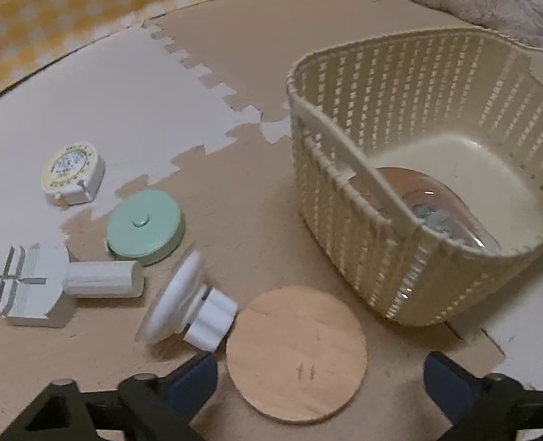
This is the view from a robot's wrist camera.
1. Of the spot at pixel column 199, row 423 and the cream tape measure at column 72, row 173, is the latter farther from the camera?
Yes.
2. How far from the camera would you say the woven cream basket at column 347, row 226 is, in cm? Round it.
Approximately 15 cm.
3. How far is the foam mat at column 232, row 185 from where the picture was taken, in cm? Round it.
Approximately 25 cm.
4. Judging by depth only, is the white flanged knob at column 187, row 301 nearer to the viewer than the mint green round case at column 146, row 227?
Yes.
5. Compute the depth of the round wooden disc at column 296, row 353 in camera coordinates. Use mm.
Approximately 163 mm.
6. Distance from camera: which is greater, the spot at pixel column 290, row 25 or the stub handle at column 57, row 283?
The spot at pixel column 290, row 25.
